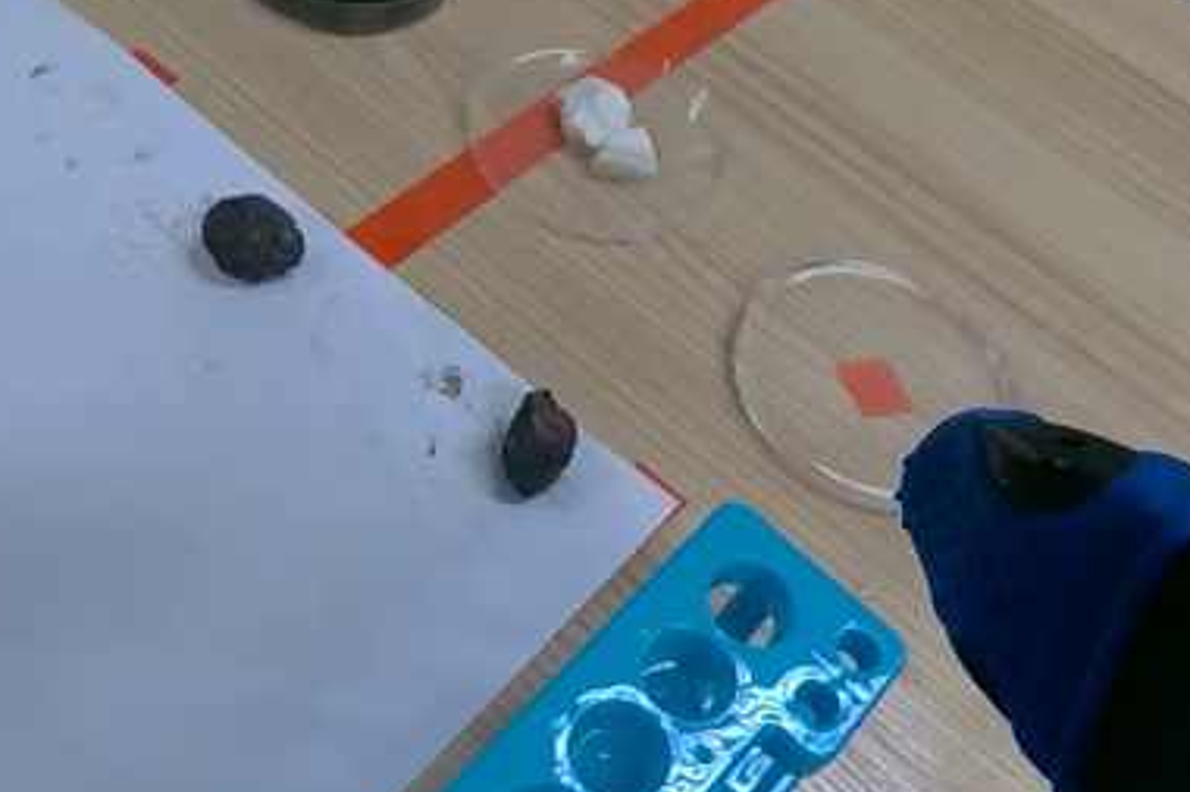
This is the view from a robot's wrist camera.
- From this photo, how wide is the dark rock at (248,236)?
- About 2.6 centimeters across.
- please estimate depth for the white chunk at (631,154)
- It's about 41.1 centimeters away.
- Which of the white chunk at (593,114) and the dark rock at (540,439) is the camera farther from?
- The white chunk sits farther back.
